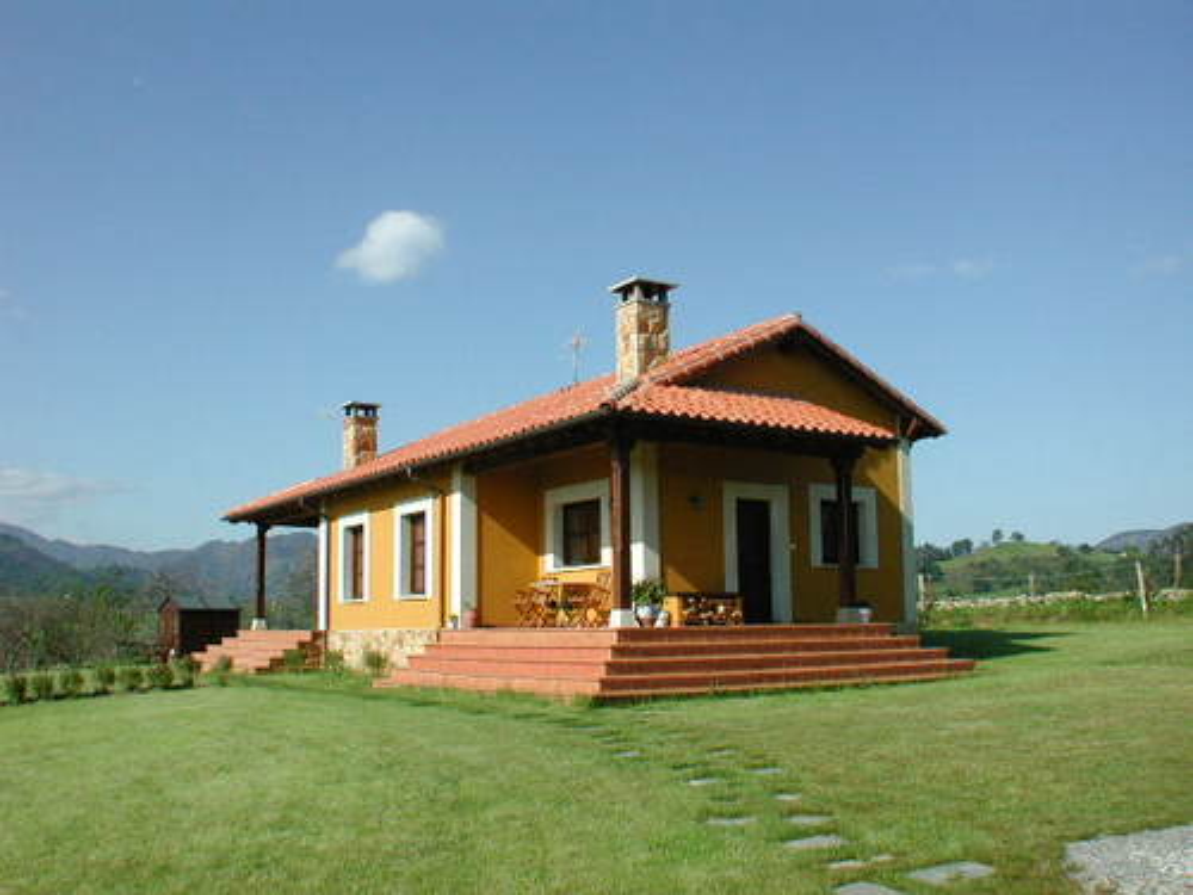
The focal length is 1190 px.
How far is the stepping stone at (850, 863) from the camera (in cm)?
497.7
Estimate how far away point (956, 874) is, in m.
4.793
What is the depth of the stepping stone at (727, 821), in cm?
593.8
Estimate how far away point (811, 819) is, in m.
5.867
